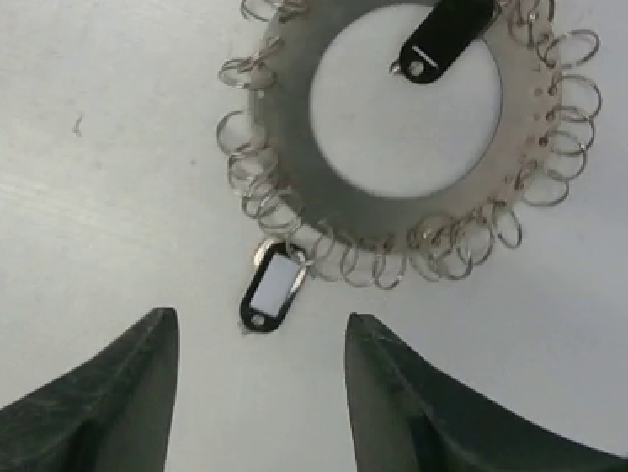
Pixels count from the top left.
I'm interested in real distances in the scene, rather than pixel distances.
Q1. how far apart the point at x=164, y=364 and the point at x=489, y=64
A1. ~22.5 centimetres

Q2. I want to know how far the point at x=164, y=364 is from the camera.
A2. ~13.2 centimetres

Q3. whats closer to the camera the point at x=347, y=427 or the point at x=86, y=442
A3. The point at x=86, y=442

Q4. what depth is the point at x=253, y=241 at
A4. ~31.6 centimetres

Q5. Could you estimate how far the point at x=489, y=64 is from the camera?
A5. ~30.1 centimetres

